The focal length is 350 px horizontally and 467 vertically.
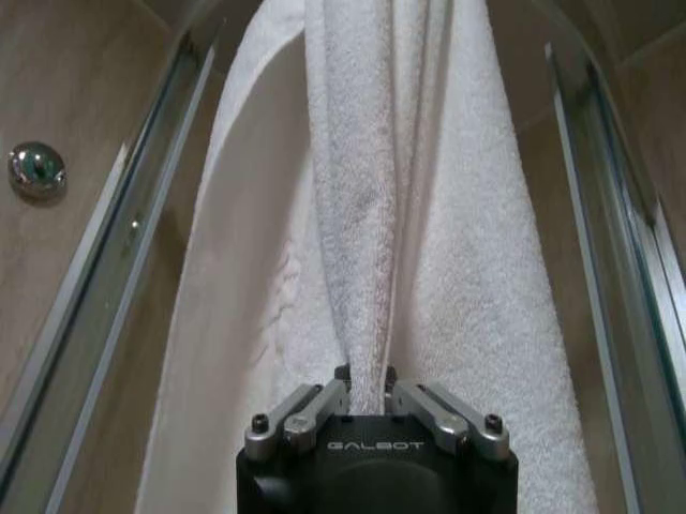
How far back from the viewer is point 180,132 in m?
0.490

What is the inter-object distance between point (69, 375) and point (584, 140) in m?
0.679

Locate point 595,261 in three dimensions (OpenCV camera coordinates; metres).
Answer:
(0.294, -0.001, 0.410)

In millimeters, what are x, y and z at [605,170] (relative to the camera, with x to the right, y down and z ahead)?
(353, -95, 472)

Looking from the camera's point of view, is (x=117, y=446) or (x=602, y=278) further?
(x=117, y=446)

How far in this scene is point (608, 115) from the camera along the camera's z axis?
0.506 metres

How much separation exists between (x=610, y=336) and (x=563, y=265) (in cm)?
55.0

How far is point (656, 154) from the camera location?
0.786 meters

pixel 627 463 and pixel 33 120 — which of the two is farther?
pixel 33 120

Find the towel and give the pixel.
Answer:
[374,214]

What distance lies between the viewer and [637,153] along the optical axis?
0.650 m

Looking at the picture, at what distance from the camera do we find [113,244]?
41.4cm

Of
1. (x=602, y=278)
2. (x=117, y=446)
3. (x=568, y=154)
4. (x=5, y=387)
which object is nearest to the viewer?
(x=602, y=278)

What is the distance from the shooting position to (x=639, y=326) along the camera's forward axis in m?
0.391

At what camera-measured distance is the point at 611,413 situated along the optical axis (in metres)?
0.340

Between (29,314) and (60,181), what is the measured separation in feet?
0.693

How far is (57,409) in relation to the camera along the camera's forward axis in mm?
340

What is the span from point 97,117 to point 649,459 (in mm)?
1065
